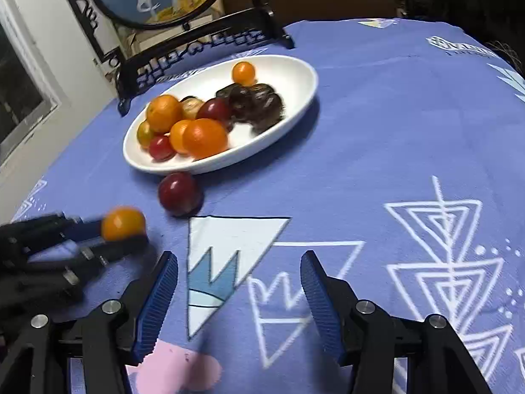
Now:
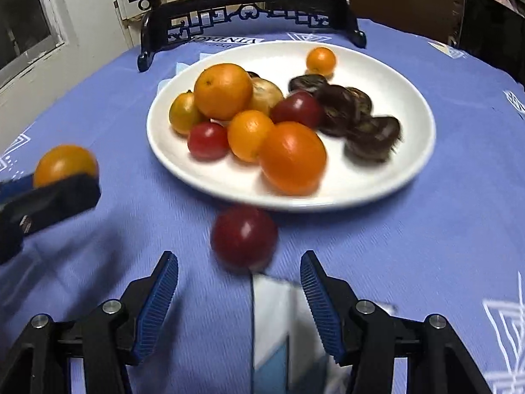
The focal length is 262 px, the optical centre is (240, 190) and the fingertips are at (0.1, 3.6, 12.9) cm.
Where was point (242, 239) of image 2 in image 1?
[171, 191]
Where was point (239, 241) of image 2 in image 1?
[170, 192]
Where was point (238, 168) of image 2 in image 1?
[183, 159]
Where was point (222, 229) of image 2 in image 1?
[162, 190]
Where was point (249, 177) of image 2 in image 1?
[188, 161]
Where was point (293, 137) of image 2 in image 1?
[199, 127]
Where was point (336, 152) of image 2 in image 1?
[247, 131]
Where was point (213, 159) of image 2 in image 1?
[167, 158]
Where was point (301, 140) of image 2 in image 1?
[204, 127]
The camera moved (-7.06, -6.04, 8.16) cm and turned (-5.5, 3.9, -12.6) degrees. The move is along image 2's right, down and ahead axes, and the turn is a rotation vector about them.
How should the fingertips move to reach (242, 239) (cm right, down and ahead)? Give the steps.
Match in image 1: (171, 191)
Lens distortion: small
Corrected for the turn = (171, 191) rotated by (5.5, -3.9, 12.6) degrees = (155, 148)
Parallax in y = 148 − 239 = -91 px
Pixels from centre = 148 − 190 = -42 px
Depth = (focal length × move down − pixels from centre × move ahead) ÷ parallax = (262 × (-6.04) − (-42) × 8.16) ÷ (-91) = (-1582.48 − (-342.72)) ÷ (-91) = -1239.76 ÷ (-91) = 13.6 cm
Right of the camera = (x − centre x) × depth ÷ focal length = (242 − 240) × 13.6 ÷ 262 = 0.1 cm
Down from the camera = (y − centre y) × depth ÷ focal length = (239 − 190) × 13.6 ÷ 262 = 2.5 cm
Offset = (right, down, depth) − fingertips = (0.1, 2.5, 13.6) − (0.1, 3.6, 12.9) = (0.0, -1.1, 0.7) cm
Between the fingers? maybe
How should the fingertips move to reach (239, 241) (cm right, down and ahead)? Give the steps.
Match in image 1: (170, 192)
Lens distortion: small
Corrected for the turn = (170, 192) rotated by (5.5, -3.9, 12.6) degrees = (154, 149)
Parallax in y = 149 − 241 = -92 px
Pixels from centre = 149 − 190 = -41 px
Depth = (focal length × move down − pixels from centre × move ahead) ÷ parallax = (262 × (-6.04) − (-41) × 8.16) ÷ (-92) = (-1582.48 − (-334.56)) ÷ (-92) = -1247.92 ÷ (-92) = 13.6 cm
Right of the camera = (x − centre x) × depth ÷ focal length = (239 − 240) × 13.6 ÷ 262 = -0.1 cm
Down from the camera = (y − centre y) × depth ÷ focal length = (241 − 190) × 13.6 ÷ 262 = 2.6 cm
Offset = (right, down, depth) − fingertips = (-0.1, 2.6, 13.6) − (0.1, 3.6, 12.9) = (-0.2, -1.0, 0.7) cm
Between the fingers? maybe
